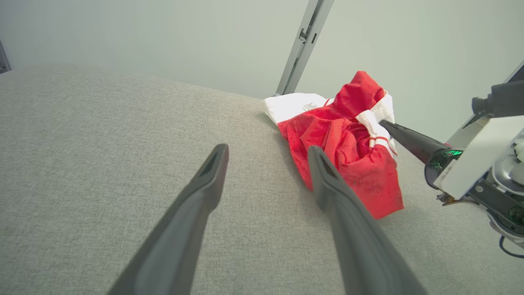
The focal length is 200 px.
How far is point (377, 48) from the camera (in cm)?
76.7
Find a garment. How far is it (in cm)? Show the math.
Position in the image: (339, 127)
Edge pixels: (331, 104), (383, 216)
Span in pixels = √((383 - 331)² + (216 - 104)²) = 123 px
Real span ≈ 16.6 cm
Distance = focal length × real span / span in pixels = 200 × 16.6 / 123 = 27.0 cm
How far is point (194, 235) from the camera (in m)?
0.065
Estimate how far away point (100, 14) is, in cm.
58.8
